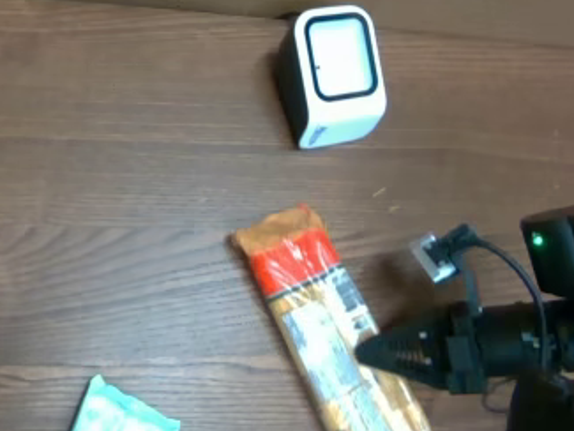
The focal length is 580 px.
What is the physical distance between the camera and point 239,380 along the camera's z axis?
522 millimetres

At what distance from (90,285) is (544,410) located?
0.462 metres

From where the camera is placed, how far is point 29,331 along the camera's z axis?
0.470m

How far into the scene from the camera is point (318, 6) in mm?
661

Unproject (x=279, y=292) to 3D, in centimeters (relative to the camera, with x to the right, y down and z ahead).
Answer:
(-0.9, 7.0, 53.0)

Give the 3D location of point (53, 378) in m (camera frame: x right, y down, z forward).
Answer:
(-0.198, 0.139, 0.466)

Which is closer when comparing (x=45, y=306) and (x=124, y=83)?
(x=45, y=306)

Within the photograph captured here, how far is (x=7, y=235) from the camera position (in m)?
0.487

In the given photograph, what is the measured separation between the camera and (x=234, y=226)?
56.7 centimetres

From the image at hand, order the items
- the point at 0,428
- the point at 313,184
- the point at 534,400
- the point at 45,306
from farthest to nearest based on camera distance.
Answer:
1. the point at 313,184
2. the point at 45,306
3. the point at 0,428
4. the point at 534,400

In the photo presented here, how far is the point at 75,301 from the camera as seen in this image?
1.612 feet

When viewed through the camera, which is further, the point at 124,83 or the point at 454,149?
the point at 454,149

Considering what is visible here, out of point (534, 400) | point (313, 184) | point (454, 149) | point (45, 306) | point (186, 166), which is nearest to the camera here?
point (534, 400)

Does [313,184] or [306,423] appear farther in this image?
[313,184]

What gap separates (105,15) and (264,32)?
18.0 centimetres

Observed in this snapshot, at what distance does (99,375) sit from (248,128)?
0.949ft

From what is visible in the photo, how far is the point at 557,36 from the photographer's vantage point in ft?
2.560

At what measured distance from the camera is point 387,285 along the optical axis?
605 millimetres

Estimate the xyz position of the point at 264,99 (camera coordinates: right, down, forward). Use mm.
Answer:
(-27, -126, 625)

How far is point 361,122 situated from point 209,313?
24.6 centimetres

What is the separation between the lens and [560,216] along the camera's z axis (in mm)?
467

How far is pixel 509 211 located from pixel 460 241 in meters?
0.205

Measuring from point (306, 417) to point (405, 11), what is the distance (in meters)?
0.468
